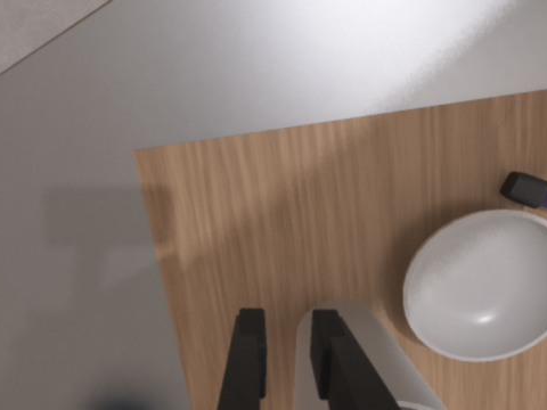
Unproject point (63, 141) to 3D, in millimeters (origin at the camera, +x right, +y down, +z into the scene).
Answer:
(-133, -40, 262)

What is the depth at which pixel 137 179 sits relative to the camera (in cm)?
27.2

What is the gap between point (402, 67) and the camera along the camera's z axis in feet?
0.849

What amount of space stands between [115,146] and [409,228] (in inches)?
7.77

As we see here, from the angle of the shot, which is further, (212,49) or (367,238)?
(367,238)

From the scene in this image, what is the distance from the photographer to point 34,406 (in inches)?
12.72

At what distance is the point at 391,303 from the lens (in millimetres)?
305

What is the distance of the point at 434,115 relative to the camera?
10.51 inches

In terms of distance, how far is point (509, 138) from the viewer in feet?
0.897

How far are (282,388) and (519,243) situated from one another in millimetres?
193

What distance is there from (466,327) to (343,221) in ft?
0.372

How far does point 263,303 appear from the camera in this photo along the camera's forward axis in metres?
0.302

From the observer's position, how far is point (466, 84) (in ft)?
0.865

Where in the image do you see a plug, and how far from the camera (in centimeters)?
[532,191], 27.1 centimeters

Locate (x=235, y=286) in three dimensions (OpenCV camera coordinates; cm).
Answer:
(-2.7, 5.7, 29.7)

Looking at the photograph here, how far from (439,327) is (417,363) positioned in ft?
0.134

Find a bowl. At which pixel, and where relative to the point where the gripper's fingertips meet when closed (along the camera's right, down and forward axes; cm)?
[490,285], offset (14.1, 2.3, 19.4)

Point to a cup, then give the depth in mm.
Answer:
(376, 350), 237 mm
